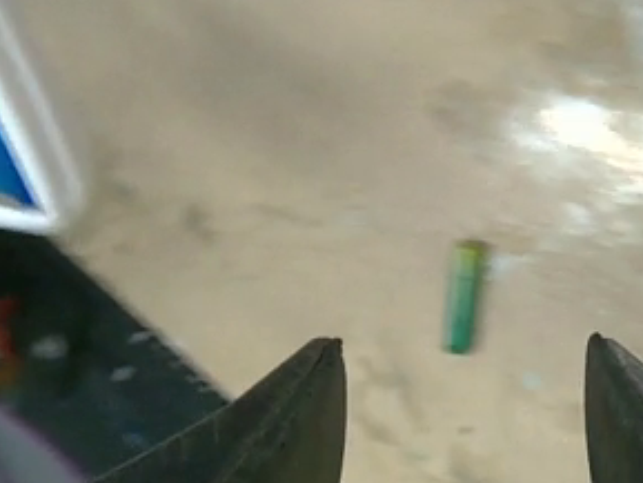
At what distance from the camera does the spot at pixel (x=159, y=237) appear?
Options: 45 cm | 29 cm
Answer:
45 cm
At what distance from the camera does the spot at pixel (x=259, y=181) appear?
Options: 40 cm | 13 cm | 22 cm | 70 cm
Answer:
40 cm
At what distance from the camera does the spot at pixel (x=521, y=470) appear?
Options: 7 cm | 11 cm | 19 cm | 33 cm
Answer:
33 cm
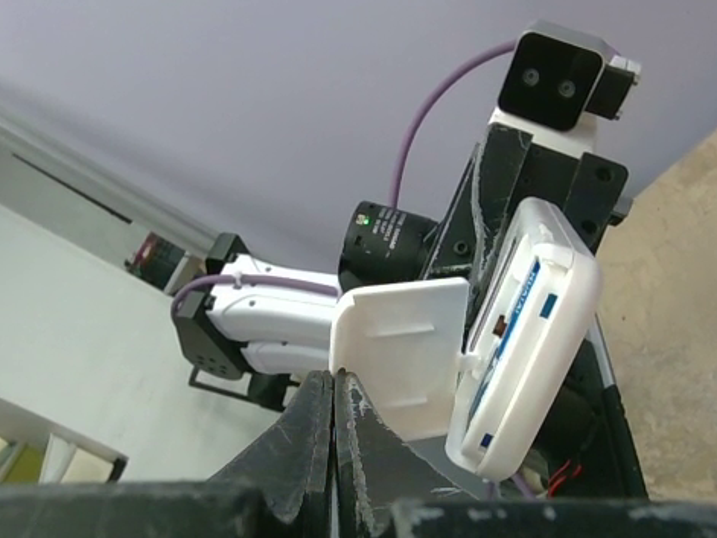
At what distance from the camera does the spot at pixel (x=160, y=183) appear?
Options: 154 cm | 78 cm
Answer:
78 cm
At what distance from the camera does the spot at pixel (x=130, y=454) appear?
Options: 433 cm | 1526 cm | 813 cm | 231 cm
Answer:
231 cm
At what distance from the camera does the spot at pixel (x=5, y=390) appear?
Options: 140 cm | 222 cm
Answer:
222 cm
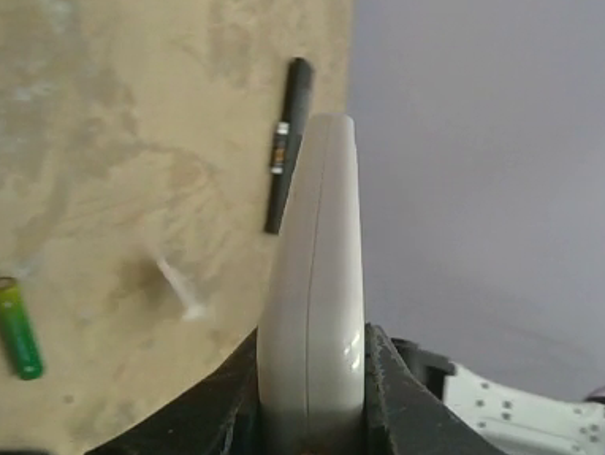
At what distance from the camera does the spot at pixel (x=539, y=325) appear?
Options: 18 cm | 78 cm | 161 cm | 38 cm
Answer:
78 cm
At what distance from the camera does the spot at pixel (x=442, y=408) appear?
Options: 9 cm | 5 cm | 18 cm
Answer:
9 cm
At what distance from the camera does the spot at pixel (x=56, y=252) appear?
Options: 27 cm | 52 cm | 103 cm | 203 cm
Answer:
27 cm
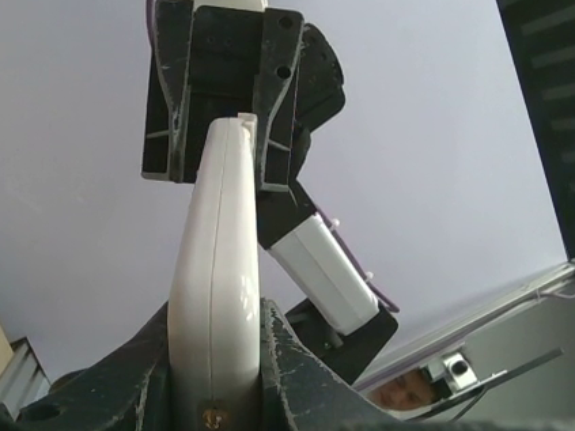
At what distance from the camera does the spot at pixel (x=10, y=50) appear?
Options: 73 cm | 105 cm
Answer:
73 cm
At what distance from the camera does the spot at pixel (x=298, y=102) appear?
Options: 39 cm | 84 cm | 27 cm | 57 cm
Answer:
39 cm
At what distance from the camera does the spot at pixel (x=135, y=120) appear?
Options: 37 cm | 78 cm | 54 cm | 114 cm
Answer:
78 cm
